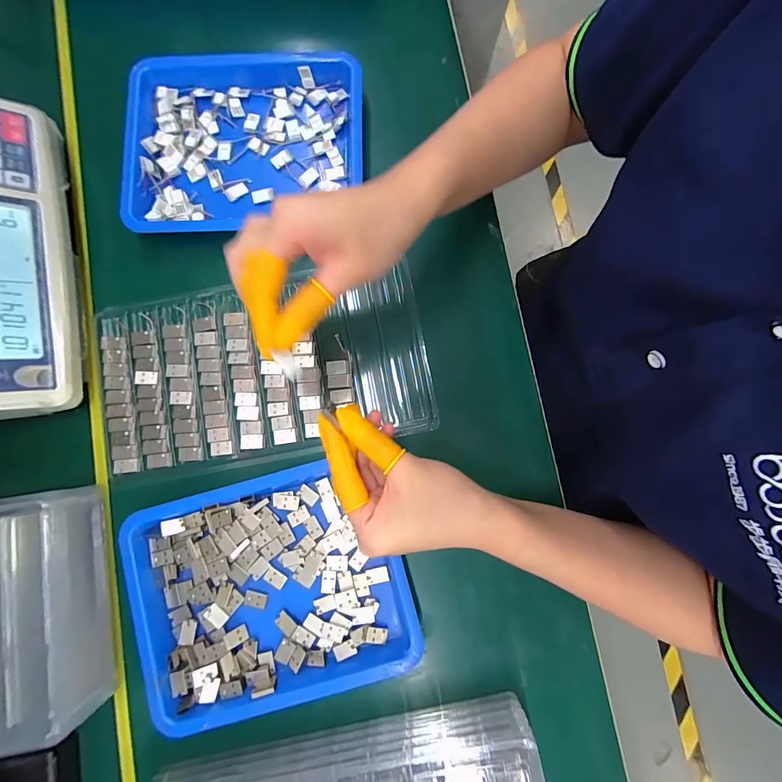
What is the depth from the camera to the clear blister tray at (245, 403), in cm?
34.7
